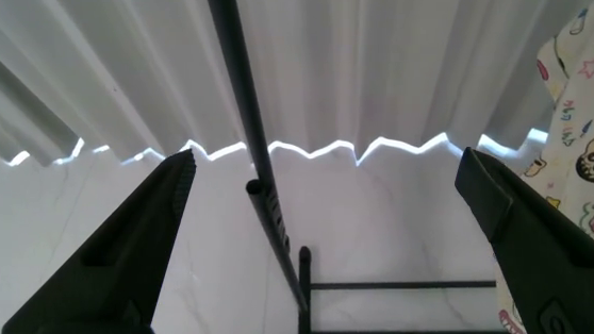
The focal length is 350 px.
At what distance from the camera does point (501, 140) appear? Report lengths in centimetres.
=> Around 131.7 centimetres.
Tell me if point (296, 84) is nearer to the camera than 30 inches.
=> no
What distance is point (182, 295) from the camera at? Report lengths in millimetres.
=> 1114 millimetres or so.
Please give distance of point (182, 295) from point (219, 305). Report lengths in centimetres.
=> 13.1 centimetres
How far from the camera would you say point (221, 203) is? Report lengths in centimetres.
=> Its depth is about 129.5 centimetres.
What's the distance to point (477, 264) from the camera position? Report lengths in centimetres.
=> 111.3 centimetres or so.
